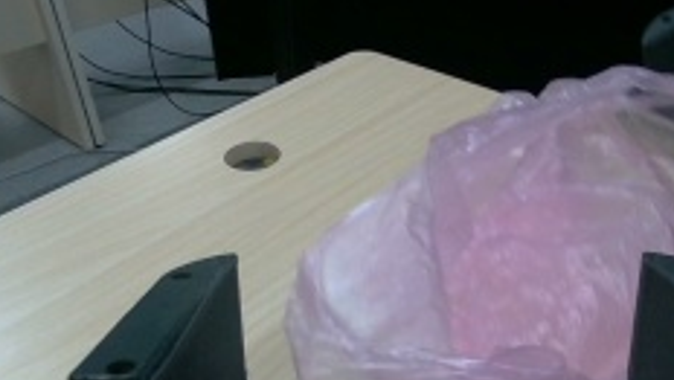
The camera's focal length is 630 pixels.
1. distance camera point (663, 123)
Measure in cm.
19.7 centimeters
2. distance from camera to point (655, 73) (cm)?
20.4 centimeters
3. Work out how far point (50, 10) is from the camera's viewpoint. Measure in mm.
1691 millimeters
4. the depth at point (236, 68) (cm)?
183.9 centimeters
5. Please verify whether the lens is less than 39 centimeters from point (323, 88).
no
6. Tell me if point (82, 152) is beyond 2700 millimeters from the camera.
no
